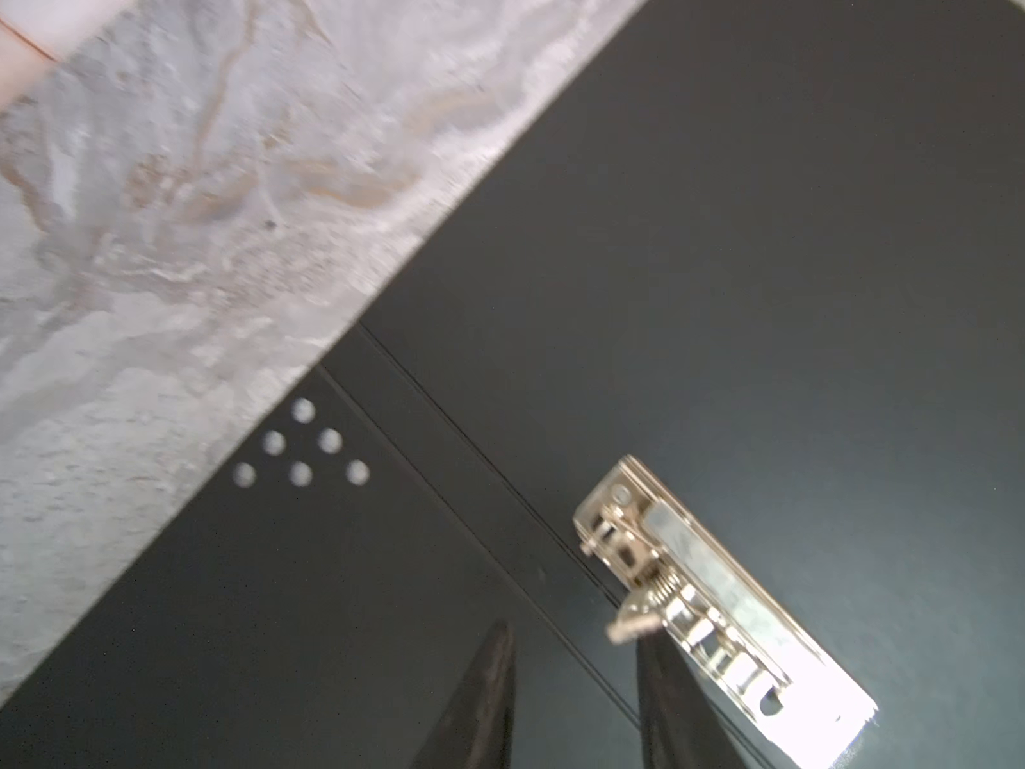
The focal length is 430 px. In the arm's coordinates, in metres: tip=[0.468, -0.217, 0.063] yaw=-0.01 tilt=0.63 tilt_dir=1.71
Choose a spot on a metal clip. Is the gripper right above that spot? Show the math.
Metal clip: at (696, 596)
Where the gripper would land: (586, 586)
Error right in the picture ≈ 0.035 m
Error up in the picture ≈ -0.001 m
Picture right, in the arm's axes = (cos(yaw), sin(yaw)) = (cos(-0.01), sin(-0.01)) = (1.000, -0.010)
Picture up, in the arm's axes = (-sin(yaw), cos(yaw)) = (0.010, 1.000)
Move = error right × picture right + error up × picture up = 0.035 × (1.000, -0.010) + (-0.001) × (0.010, 1.000) = (0.035, -0.001) m
New position = tip + move = (0.468, -0.217) + (0.035, -0.001) = (0.503, -0.218) m
Length of the move = √(0.035² + (-0.001)²) = 0.035 m
Lined up (within 0.02 m)? 0.035 ≥ 0.02, so no
